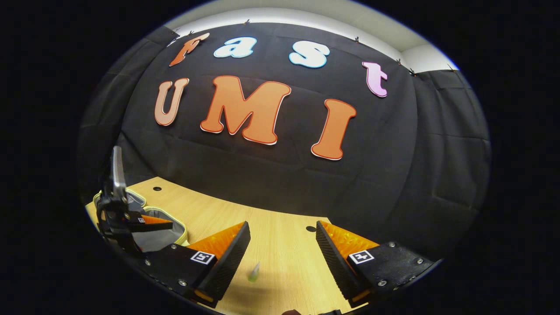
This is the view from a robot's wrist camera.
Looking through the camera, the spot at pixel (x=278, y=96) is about 541 millimetres away.
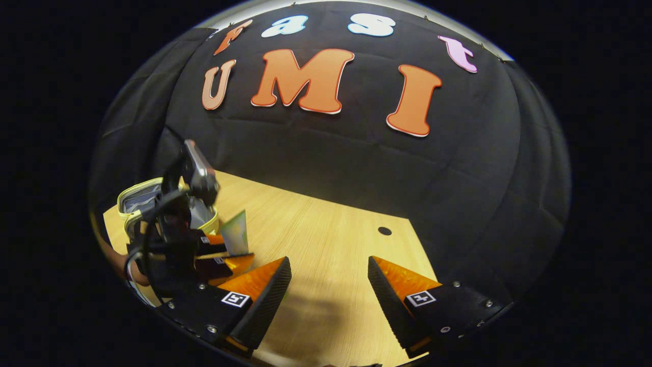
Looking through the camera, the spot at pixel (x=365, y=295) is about 288 millimetres away.
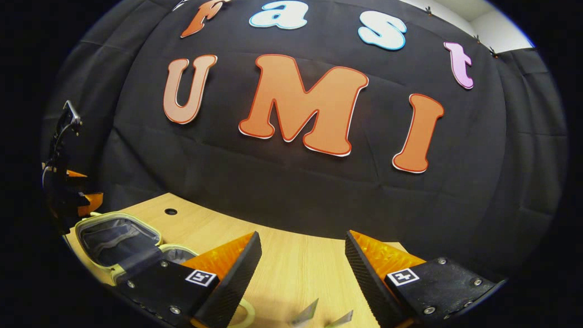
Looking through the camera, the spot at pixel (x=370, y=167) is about 542 millimetres away.
